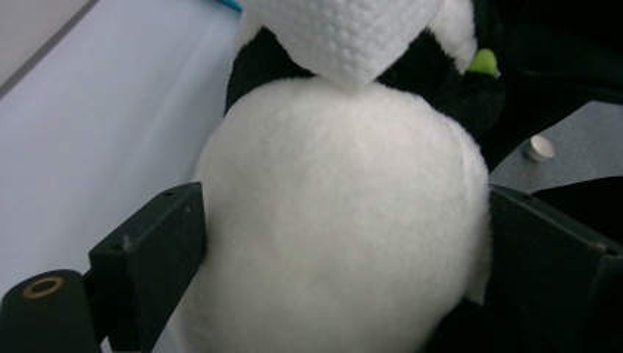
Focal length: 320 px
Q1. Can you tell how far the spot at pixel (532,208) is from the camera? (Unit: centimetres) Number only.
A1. 7.6

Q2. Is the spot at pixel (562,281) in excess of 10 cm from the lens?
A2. no

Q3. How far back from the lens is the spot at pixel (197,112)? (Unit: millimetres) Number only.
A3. 233

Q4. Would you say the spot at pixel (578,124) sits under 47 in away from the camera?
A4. no

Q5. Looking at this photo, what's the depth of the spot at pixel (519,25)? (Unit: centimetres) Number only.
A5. 37.2

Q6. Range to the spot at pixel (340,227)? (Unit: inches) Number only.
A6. 3.7

